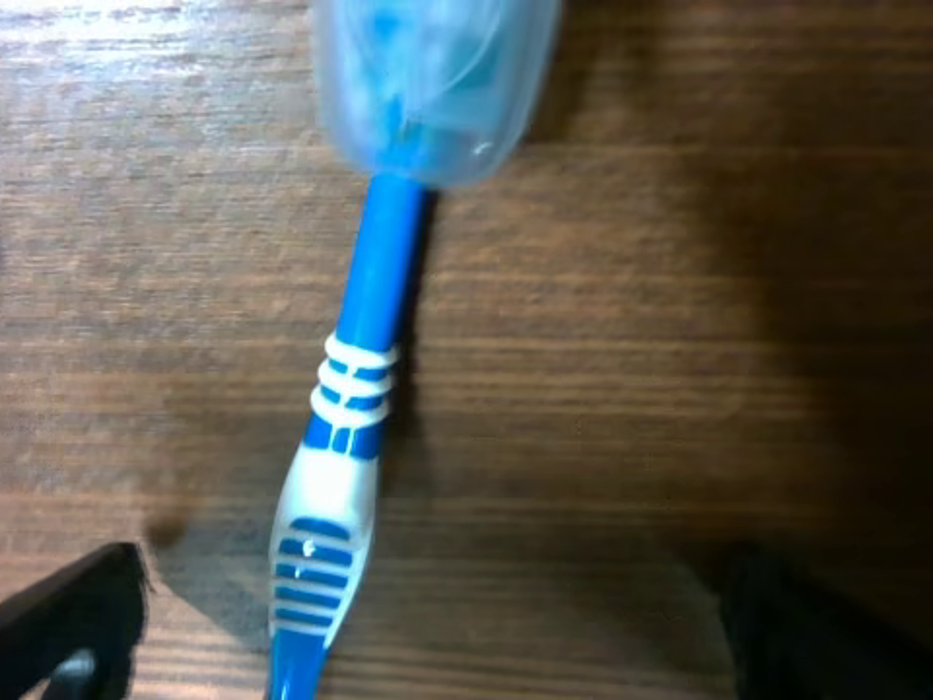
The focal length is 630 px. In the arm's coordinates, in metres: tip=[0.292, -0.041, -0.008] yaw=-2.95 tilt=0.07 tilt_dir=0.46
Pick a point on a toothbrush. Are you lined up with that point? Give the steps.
Toothbrush: at (327, 504)
Where the gripper would land: (434, 553)
Error right in the image: about -0.013 m
Error up in the image: about 0.019 m
Image right, in the arm's axes = (cos(yaw), sin(yaw)) = (cos(-2.95), sin(-2.95)) = (-0.982, -0.190)
Image up, in the arm's axes = (-sin(yaw), cos(yaw)) = (0.190, -0.982)
Move = error right * image right + error up * image up = -0.013 * (-0.982, -0.190) + 0.019 * (0.190, -0.982) = (0.016, -0.016) m
Target = tip + move = (0.292, -0.041) + (0.016, -0.016) = (0.308, -0.057) m
Length of the move = sqrt(0.016^2 + (-0.016)^2) = 0.023 m
Lined up (within 0.02 m)? 0.023 >= 0.02, so no
